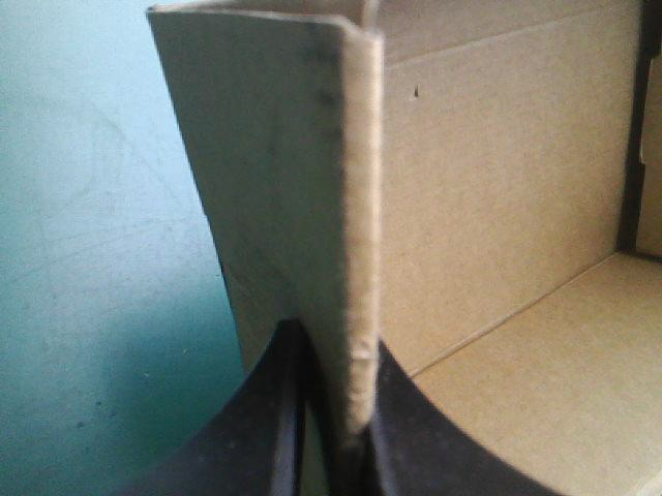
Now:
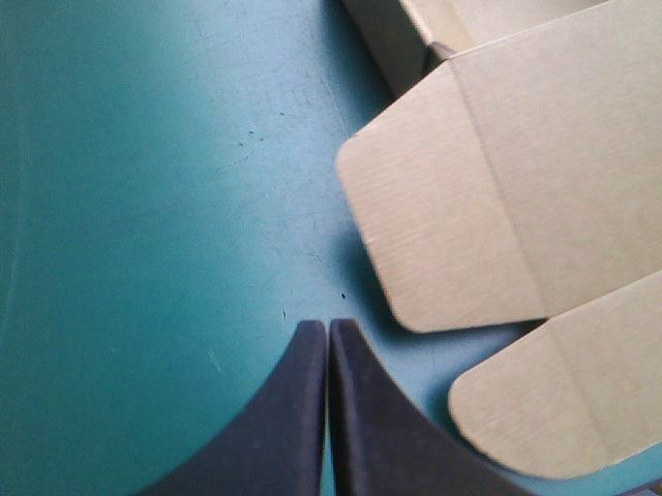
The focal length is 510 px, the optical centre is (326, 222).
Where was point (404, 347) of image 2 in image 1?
out of view
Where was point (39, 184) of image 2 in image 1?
out of view
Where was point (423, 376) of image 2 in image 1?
out of view
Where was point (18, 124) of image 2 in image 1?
out of view
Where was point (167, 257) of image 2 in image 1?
out of view
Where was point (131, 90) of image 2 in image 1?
out of view
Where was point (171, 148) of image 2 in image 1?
out of view
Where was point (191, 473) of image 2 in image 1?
on the gripper
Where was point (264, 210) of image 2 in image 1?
out of view
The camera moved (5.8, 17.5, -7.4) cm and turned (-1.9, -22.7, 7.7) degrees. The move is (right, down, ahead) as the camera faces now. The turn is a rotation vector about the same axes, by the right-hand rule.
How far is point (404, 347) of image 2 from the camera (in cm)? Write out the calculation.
Match in image 1: out of view, so can't triangulate
Depth ~ 34.6 cm
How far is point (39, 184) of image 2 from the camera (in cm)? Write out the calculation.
Match in image 1: out of view, so can't triangulate
Depth ~ 38.1 cm
